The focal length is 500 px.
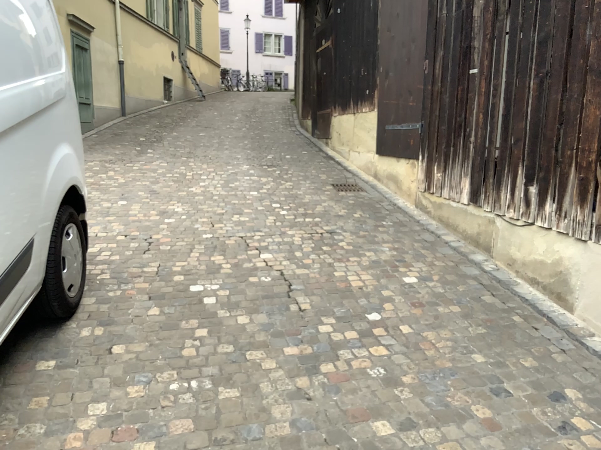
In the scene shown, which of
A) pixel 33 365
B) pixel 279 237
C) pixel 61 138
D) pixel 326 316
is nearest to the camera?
pixel 33 365

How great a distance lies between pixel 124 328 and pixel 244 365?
0.81 m

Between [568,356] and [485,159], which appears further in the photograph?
[485,159]

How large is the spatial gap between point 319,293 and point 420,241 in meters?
1.54

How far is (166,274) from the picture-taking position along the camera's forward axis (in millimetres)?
3721

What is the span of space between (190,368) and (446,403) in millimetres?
1264

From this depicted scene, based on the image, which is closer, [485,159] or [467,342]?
[467,342]

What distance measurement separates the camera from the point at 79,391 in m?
2.34

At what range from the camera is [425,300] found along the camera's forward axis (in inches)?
135

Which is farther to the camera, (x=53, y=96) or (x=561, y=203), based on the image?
(x=561, y=203)

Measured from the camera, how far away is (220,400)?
7.62 feet

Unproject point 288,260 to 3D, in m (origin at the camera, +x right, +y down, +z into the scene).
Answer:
(-0.06, 0.28, 4.09)

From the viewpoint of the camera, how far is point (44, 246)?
2.48 meters

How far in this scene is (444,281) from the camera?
3752 millimetres

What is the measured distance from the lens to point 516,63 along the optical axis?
370 cm

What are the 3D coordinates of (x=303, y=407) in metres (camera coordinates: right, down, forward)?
(0.03, 0.83, 2.29)

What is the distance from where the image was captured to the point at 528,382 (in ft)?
8.28

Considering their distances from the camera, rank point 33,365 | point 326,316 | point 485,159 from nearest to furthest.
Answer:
1. point 33,365
2. point 326,316
3. point 485,159

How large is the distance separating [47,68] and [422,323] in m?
2.60

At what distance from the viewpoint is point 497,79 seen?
3.96 meters

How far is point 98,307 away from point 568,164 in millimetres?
3092

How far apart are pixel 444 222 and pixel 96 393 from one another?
366 centimetres

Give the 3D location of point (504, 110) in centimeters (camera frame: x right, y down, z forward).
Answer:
(160, -88, 385)
